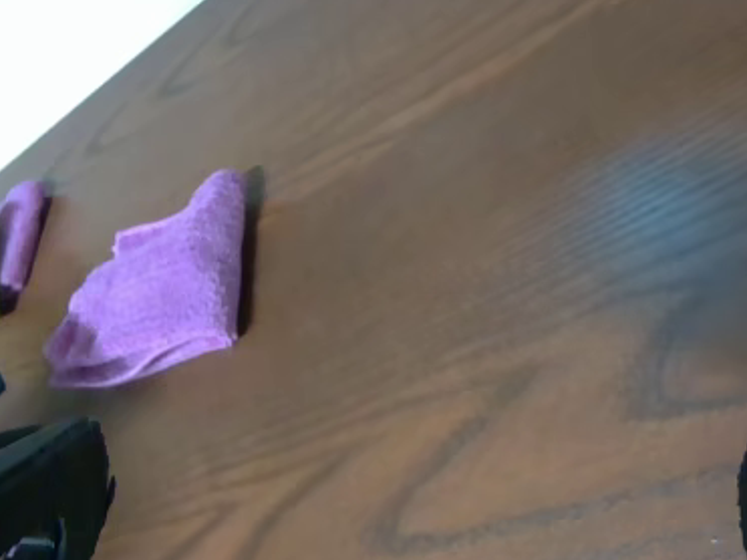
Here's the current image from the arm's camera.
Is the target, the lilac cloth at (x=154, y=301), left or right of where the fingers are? left
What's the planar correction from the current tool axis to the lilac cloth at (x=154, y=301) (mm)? 177 millimeters to the left; 148 millimeters down
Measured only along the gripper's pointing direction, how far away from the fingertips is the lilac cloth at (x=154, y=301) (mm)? 300 millimeters
